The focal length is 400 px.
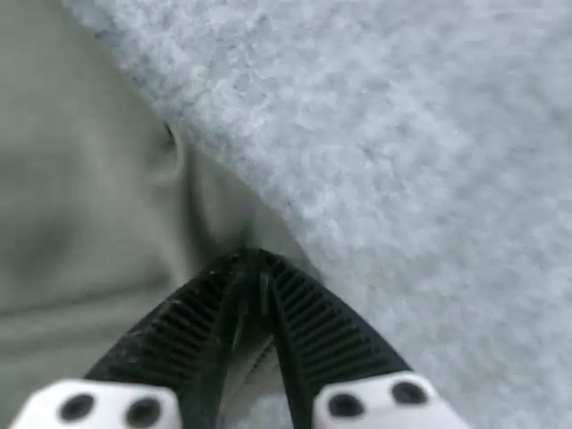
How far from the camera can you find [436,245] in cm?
13.8

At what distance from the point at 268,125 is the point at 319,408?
0.08 m

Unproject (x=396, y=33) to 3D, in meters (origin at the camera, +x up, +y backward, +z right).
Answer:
(0.049, -0.113, 0.032)

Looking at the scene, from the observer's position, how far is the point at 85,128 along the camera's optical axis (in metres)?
0.11

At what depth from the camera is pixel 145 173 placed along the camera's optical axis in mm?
112

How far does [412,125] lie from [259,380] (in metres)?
0.10

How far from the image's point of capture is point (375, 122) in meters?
0.12

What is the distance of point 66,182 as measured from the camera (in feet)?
0.36

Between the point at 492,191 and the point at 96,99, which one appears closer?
the point at 96,99

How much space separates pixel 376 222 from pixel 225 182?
0.05 metres

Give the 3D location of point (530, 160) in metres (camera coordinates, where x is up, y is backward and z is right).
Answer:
(0.015, -0.131, 0.080)

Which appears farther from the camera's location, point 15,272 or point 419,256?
point 419,256

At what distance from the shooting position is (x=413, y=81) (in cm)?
11.8

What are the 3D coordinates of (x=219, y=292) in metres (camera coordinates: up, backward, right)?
(-0.023, -0.111, -0.017)

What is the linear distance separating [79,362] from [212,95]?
9.3cm

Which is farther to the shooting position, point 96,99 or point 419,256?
point 419,256

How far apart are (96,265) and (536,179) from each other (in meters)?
0.14

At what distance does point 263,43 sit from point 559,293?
13.9 centimetres

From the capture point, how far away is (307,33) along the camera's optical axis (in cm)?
11.1

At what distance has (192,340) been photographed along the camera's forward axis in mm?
94

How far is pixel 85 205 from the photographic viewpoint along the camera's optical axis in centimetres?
11.3
